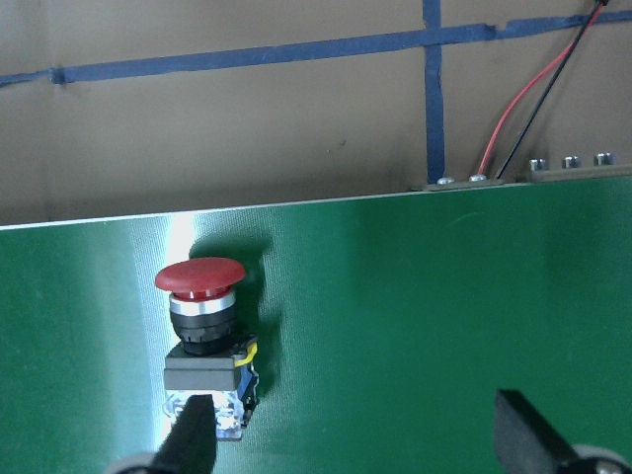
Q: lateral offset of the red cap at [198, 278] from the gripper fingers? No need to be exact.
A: Left 6 centimeters.
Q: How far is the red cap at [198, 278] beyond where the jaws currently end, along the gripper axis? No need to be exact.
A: About 4 centimeters.
